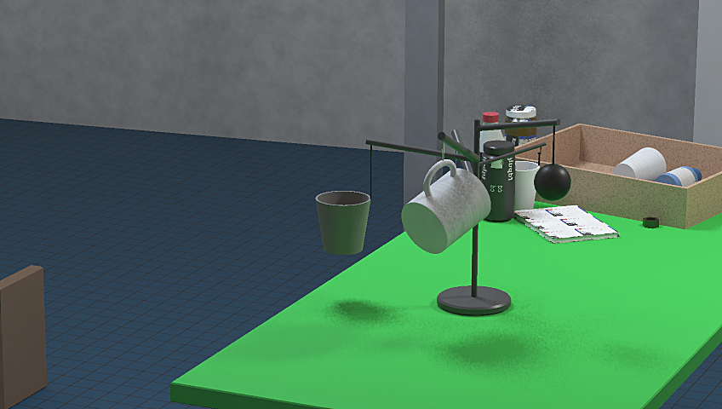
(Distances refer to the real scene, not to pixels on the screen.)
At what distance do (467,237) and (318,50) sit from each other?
330.6 cm

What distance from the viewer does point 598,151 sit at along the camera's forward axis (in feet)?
15.091

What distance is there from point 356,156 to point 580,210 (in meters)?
3.097

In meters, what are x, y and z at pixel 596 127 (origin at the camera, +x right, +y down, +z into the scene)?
(0.456, -0.149, 4.590)

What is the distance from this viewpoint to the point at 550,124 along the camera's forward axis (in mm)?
3581

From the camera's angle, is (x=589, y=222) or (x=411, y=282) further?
(x=589, y=222)

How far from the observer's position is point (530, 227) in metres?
4.187

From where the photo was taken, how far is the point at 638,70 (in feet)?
23.226

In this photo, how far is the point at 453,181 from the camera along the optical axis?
3.591 m

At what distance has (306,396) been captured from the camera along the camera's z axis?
3363mm

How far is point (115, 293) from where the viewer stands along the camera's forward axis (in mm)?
5992

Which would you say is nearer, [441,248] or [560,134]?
[441,248]

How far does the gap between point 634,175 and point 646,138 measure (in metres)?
0.184

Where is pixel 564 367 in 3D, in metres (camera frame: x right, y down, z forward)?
(0.298, 0.240, 3.485)

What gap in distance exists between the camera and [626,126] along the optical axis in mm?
7135

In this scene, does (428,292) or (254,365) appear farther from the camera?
(428,292)

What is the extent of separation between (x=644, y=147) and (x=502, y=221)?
1.282 feet
